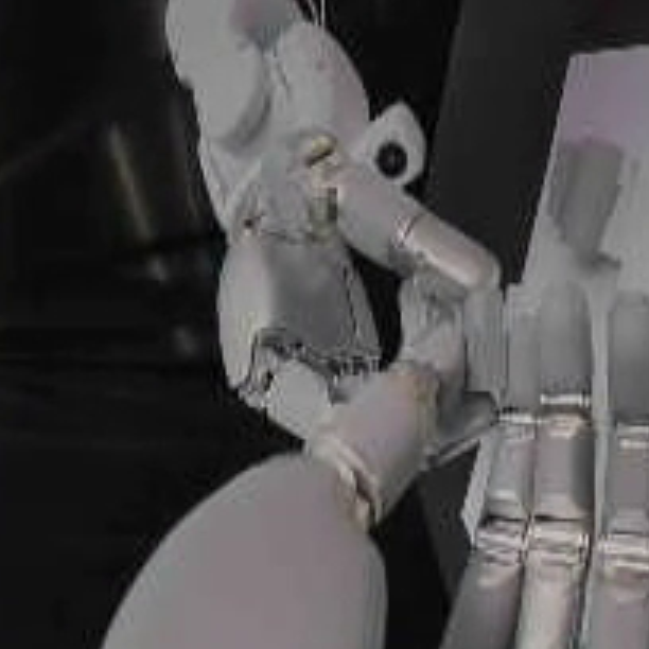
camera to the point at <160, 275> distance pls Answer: 49.9 inches.
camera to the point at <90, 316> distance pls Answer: 51.5 inches.
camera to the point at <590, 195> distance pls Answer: 8.7 inches.
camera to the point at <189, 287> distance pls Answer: 51.0 inches.
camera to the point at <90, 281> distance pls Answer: 49.4 inches.
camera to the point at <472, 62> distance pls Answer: 19.9 inches.
